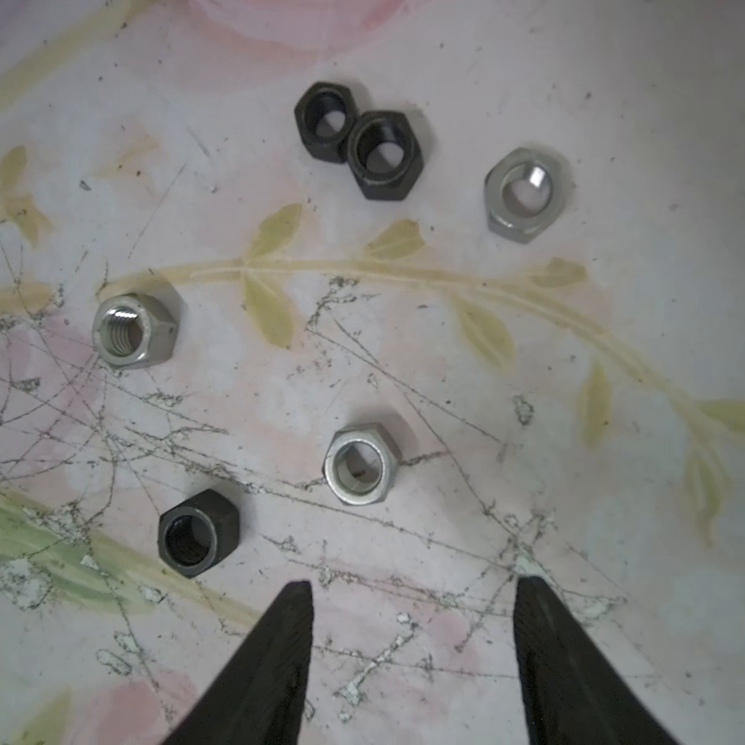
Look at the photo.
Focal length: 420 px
* **finger alignment to the black hex nut at x=326, y=99 (centimetres; positive means right and down):** -3, -10
* **the black hex nut at x=326, y=99 forward separation from the fingertips along the approach axis (centimetres):** 11
* **tool tip to the silver nut at x=364, y=451 (centimetres):** 6
